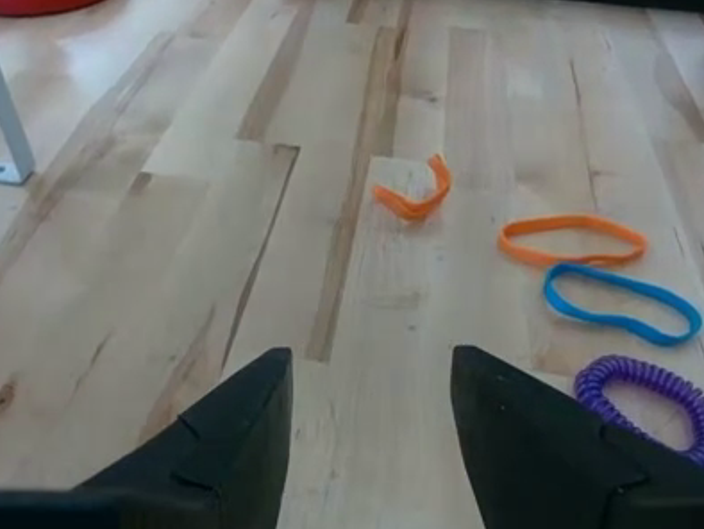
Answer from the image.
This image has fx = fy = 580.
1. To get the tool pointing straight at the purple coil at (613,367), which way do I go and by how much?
right: 0.115 m, down: 0.070 m
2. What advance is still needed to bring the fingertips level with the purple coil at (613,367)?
approximately 0.123 m
